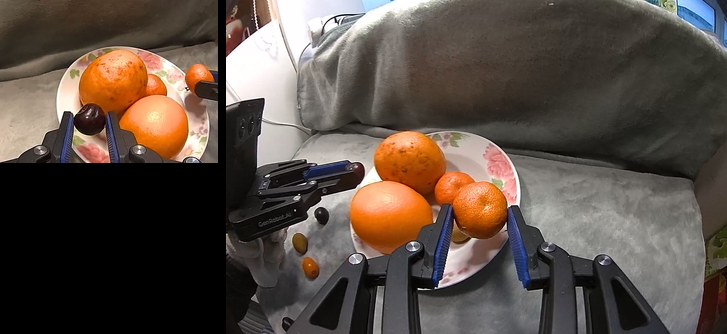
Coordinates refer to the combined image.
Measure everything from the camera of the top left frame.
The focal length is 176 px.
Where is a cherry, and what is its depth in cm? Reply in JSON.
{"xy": [89, 119], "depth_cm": 12.1}
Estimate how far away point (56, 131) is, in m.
0.099
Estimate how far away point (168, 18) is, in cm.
27.1
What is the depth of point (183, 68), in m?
0.278
